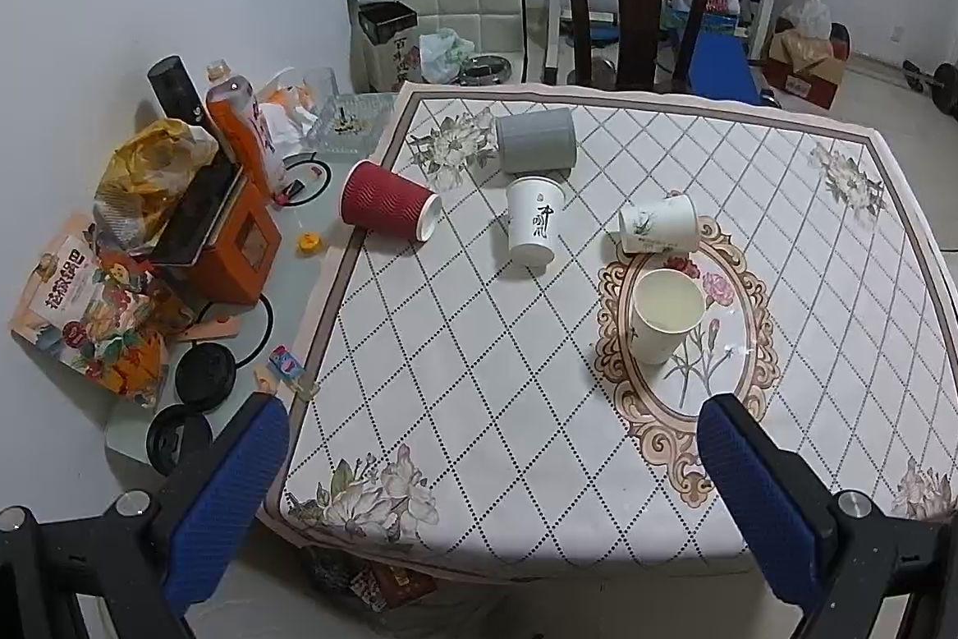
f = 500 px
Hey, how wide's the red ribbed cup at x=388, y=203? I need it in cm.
Approx. 7.5 centimetres
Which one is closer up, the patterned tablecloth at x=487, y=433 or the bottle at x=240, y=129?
The patterned tablecloth
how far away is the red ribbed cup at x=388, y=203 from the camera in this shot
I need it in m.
Approx. 0.594 metres
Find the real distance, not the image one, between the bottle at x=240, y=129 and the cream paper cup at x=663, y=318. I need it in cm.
Approx. 56.6 centimetres
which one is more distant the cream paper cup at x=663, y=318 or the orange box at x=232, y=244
The orange box
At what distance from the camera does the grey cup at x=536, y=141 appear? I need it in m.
Approx. 0.646 metres
